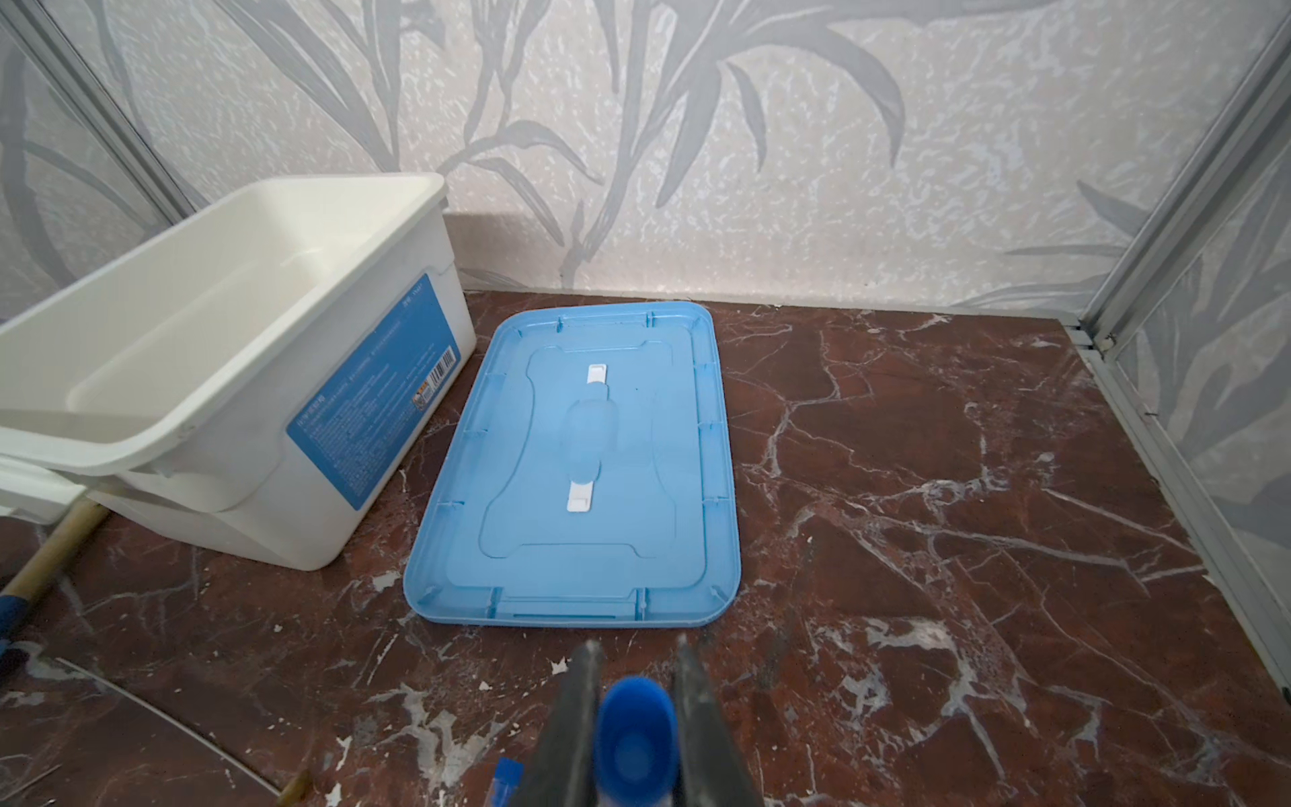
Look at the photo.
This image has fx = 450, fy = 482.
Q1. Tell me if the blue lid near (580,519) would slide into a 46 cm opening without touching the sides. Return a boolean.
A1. true

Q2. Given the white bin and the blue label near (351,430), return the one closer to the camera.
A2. That would be the white bin.

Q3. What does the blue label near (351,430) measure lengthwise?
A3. Looks like 17 cm.

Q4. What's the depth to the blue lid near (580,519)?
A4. About 36 cm from the camera.

